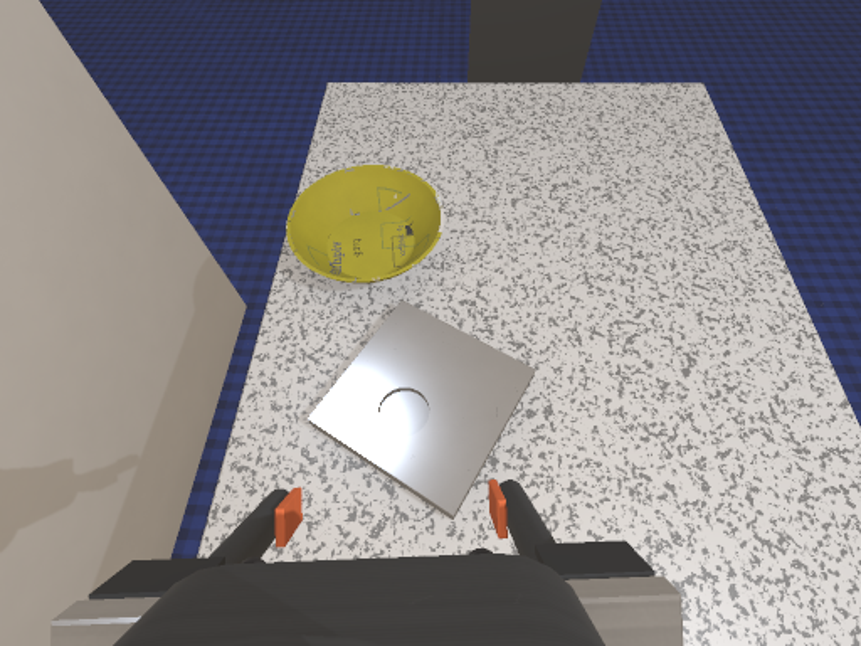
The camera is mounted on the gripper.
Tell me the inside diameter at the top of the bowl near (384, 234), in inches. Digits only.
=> 5.8
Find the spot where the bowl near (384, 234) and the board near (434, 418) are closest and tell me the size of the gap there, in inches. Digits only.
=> 0.9
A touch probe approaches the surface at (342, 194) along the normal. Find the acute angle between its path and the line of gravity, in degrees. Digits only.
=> 52
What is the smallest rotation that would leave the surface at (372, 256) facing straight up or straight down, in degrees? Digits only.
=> 0
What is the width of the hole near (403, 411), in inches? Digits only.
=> 1.6
